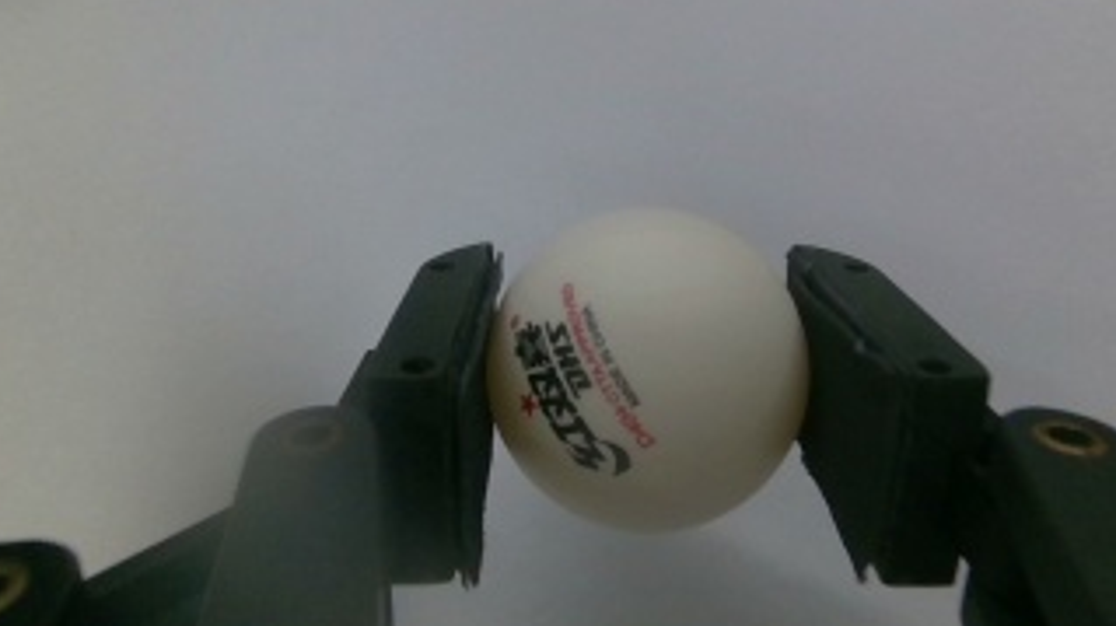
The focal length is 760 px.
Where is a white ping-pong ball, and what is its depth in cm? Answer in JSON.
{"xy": [645, 365], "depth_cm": 7.3}
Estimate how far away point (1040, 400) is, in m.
0.16
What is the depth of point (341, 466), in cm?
6.3
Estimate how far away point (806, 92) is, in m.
0.22
